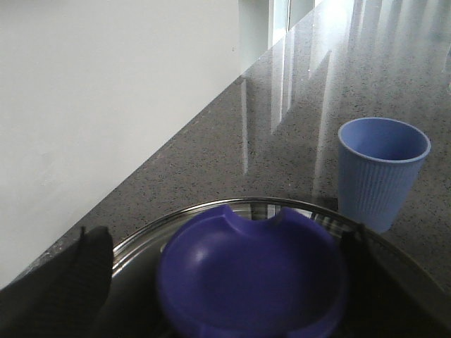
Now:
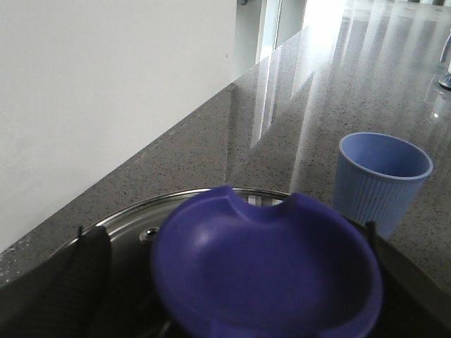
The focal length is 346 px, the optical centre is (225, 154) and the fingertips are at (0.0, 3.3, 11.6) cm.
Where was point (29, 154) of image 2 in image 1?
[53, 167]
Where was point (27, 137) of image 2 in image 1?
[50, 152]
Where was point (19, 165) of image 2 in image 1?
[45, 177]
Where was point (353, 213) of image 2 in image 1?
[357, 197]
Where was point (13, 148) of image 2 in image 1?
[38, 163]
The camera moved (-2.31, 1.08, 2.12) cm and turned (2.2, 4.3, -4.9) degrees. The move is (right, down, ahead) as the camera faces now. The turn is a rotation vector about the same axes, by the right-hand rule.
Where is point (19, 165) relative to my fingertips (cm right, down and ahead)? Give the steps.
In image 1: (45, 177)
Lens distortion: small
Without the rotation = (45, 177) rotated by (-2.2, -4.3, 4.9) degrees = (8, 174)
Parallax in x = 8 - 19 = -11 px
Pixels from centre = 8 - 225 = -217 px
Depth = (focal length × move right - pixels from centre × move ahead) / parallax = (346 × (-2.31) - (-217) × 2.12) / (-11) = (-799.26 - (-460.04)) / (-11) = -339.22 / (-11) = 30.8 cm
Right of the camera ≈ -18.1 cm
Down from the camera ≈ 0.9 cm
From the fingertips = (right, down, depth) - fingertips = (-18.1, 0.9, 30.8) - (0.0, 3.3, 11.6) = (-18.1, -2.4, 19.2) cm
Is that point where the fingertips would close? no
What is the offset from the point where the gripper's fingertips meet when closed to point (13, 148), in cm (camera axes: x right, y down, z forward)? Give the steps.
In image 1: (38, 163)
Lens distortion: small
Without the rotation = (38, 163) rotated by (-2.2, -4.3, 4.9) degrees = (2, 159)
Parallax in x = 2 - 13 = -11 px
Pixels from centre = 2 - 225 = -223 px
Depth = (focal length × move right - pixels from centre × move ahead) / parallax = (346 × (-2.31) - (-223) × 2.12) / (-11) = (-799.26 - (-472.76)) / (-11) = -326.5 / (-11) = 29.7 cm
Right of the camera ≈ -18.0 cm
Down from the camera ≈ -0.6 cm
From the fingertips = (right, down, depth) - fingertips = (-18.0, -0.6, 29.7) - (0.0, 3.3, 11.6) = (-18.0, -3.9, 18.1) cm
Is that point where the fingertips would close? no
